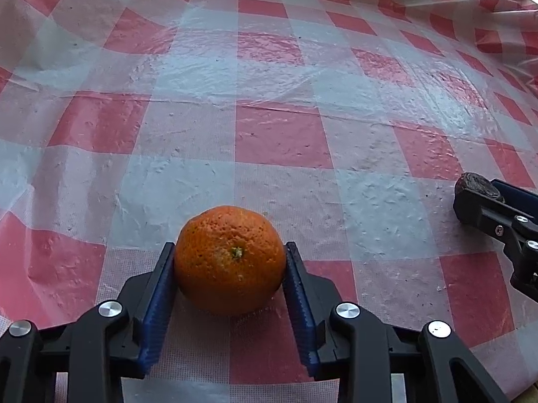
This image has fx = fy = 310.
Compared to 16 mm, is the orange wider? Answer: Yes
